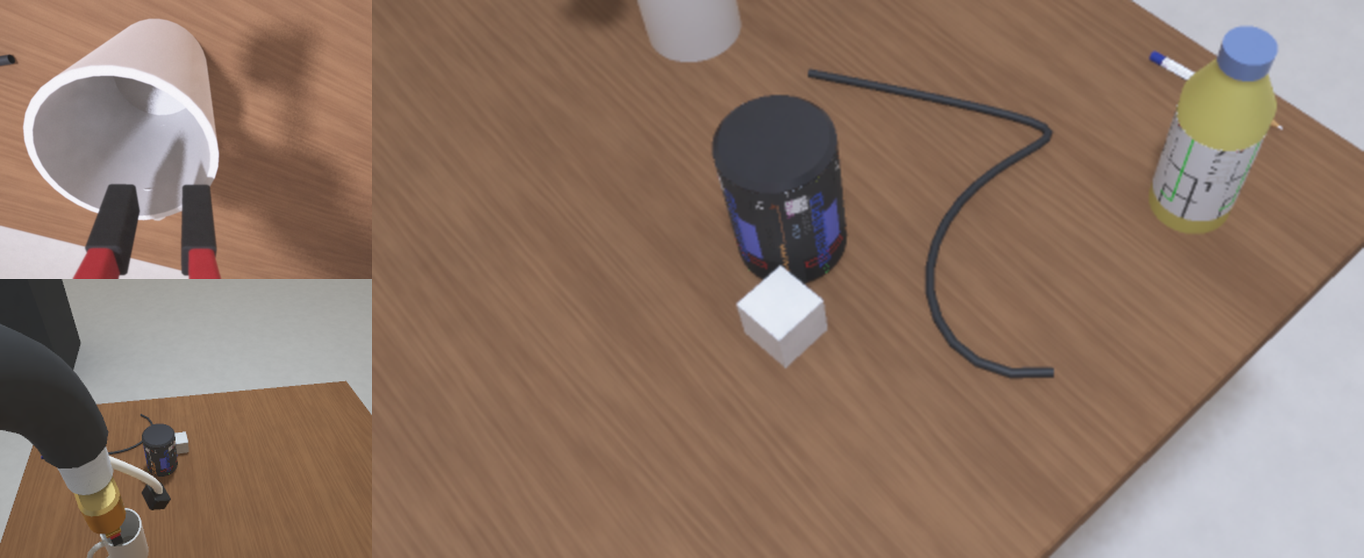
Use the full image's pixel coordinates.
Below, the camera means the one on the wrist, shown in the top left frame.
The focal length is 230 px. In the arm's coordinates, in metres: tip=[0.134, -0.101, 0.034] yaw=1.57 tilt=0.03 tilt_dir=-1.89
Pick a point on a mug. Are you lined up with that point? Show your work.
Mug: at (128, 120)
Where the gripper would land: (177, 92)
Offset right in the picture ≈ -0.035 m
Offset up in the picture ≈ -0.014 m
Picture right, in the arm's axes = (cos(yaw), sin(yaw)) = (cos(1.57), sin(1.57)) = (0.001, 1.000)
Picture up, in the arm's axes = (-sin(yaw), cos(yaw)) = (-1.000, 0.001)
Move = offset right * picture right + offset up * picture up = -0.035 * (0.001, 1.000) + (-0.014) * (-1.000, 0.001) = (0.014, -0.035) m
Target = tip + move = (0.134, -0.101) + (0.014, -0.035) = (0.148, -0.136) m
Length of the move = sqrt(0.014^2 + (-0.035)^2) = 0.038 m
Lined up (within 0.02 m)? 0.038 >= 0.02, so no
